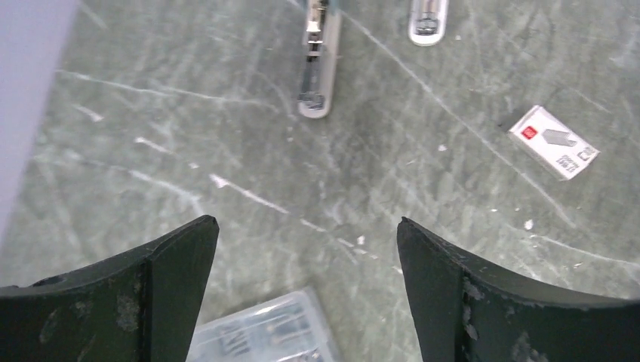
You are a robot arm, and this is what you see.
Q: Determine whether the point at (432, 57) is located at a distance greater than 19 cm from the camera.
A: Yes
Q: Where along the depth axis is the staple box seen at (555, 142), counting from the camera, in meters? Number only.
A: 0.248
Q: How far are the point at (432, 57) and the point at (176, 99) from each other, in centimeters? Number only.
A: 27.7
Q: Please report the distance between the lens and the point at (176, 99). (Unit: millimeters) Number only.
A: 370
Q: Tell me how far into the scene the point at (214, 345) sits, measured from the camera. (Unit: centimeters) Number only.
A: 32.8
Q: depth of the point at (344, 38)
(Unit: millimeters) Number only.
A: 315
